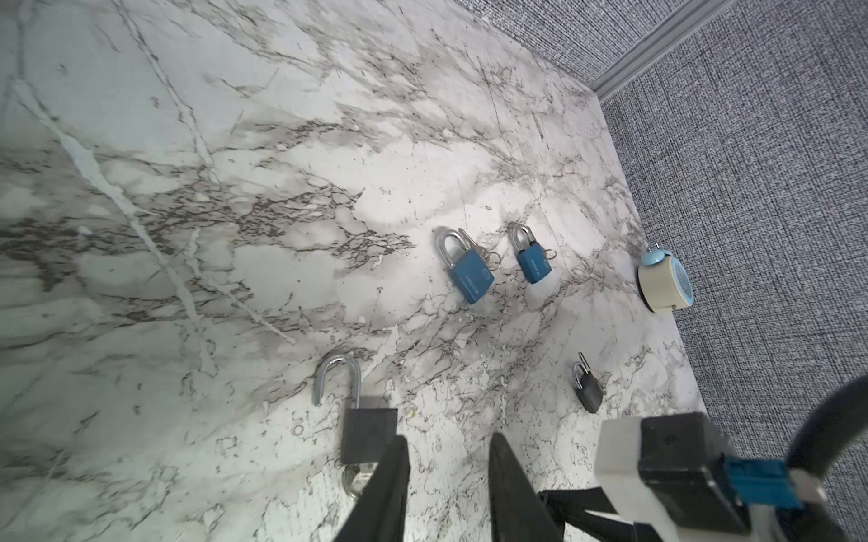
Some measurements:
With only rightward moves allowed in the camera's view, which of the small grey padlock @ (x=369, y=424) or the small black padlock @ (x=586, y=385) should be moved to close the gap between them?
The small grey padlock.

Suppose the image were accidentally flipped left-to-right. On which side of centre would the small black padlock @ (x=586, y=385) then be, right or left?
Left.

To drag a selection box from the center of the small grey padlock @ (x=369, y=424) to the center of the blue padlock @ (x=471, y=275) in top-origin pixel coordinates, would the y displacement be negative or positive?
Negative.

